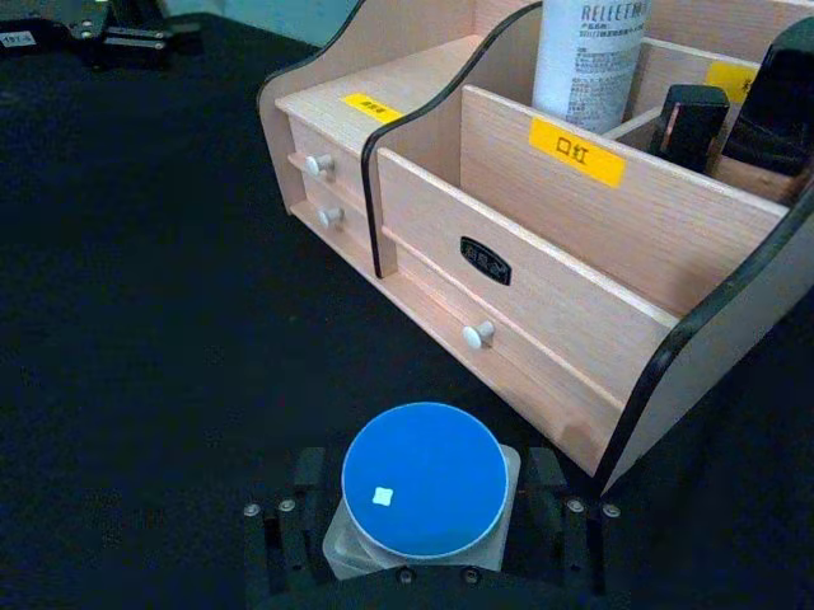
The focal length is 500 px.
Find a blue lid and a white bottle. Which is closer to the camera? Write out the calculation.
Blue lid: pixel (425, 479), depth ≈ 15.5 cm
White bottle: pixel (589, 38), depth ≈ 20.6 cm
Compare the depths: 15.5 < 20.6
Closer: blue lid
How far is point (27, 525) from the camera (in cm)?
21.7
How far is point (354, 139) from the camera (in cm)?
26.9
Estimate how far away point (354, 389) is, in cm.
25.8
